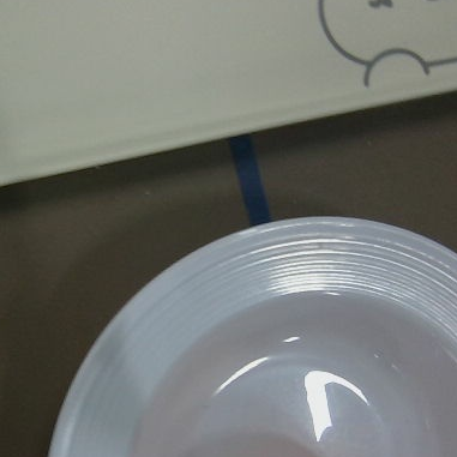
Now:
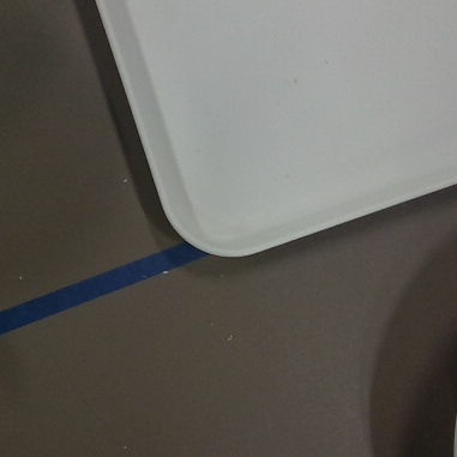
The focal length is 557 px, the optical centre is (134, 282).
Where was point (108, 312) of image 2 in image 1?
out of view
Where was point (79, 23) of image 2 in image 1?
out of view
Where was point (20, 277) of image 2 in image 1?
out of view
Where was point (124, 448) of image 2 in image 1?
out of view
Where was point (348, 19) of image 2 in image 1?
out of view
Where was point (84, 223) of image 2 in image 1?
out of view
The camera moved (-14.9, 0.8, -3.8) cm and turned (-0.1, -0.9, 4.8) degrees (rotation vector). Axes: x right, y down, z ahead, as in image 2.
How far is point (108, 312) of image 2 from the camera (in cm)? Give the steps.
In image 1: out of view, so can't triangulate
Depth by eye ≈ 26.2 cm
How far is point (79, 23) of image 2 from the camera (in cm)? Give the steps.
In image 1: out of view, so can't triangulate
Depth by eye ≈ 25.3 cm
